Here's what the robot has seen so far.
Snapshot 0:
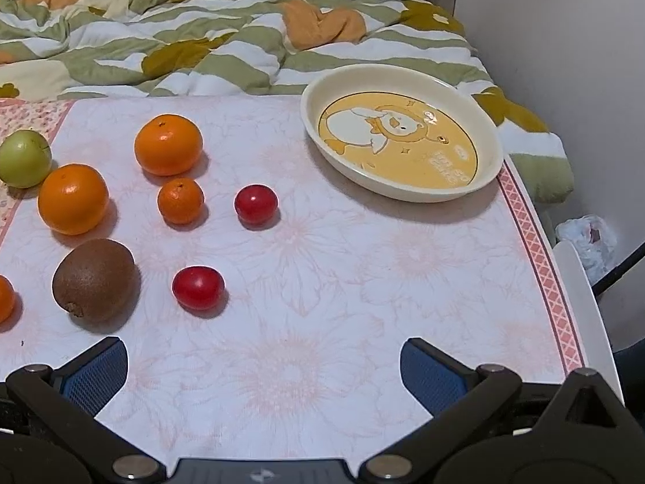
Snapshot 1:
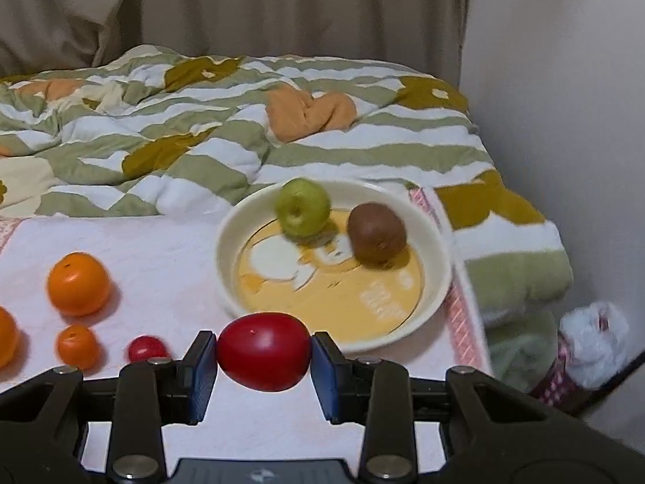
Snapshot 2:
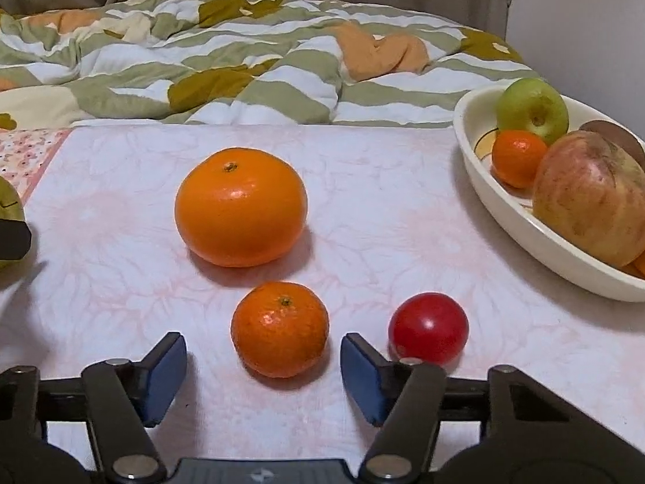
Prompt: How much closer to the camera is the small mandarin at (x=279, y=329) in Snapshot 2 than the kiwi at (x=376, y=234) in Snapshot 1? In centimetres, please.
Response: 20.5 centimetres

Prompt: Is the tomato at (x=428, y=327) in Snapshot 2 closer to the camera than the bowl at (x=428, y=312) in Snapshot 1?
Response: yep

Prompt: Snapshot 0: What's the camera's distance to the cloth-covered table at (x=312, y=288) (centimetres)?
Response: 30.5 centimetres

